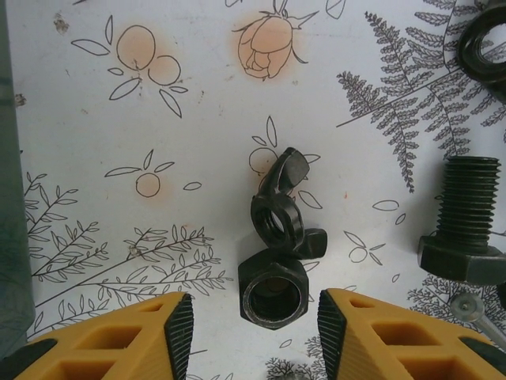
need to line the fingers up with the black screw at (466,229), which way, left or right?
right
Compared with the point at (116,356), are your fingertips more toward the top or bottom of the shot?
top
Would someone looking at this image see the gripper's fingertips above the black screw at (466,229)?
no
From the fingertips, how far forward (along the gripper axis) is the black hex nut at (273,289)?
0.020 m
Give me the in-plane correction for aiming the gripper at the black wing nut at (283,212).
right: 0.008 m, up: 0.026 m
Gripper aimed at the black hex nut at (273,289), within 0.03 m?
yes
